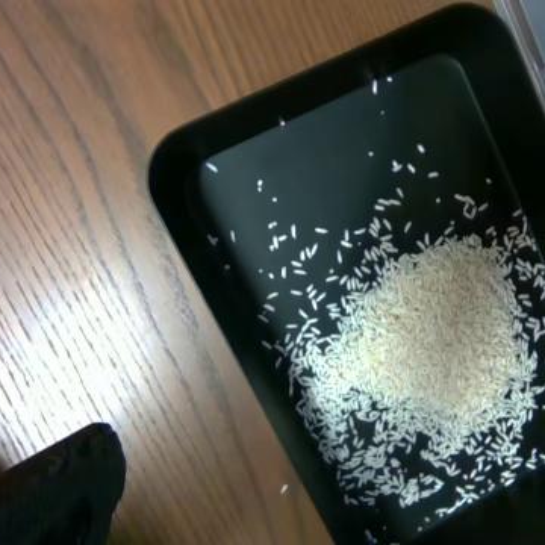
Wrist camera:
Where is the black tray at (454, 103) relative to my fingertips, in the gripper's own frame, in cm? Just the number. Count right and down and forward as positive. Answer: (6.1, -3.7, 21.1)
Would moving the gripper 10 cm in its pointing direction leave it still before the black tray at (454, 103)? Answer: Yes.
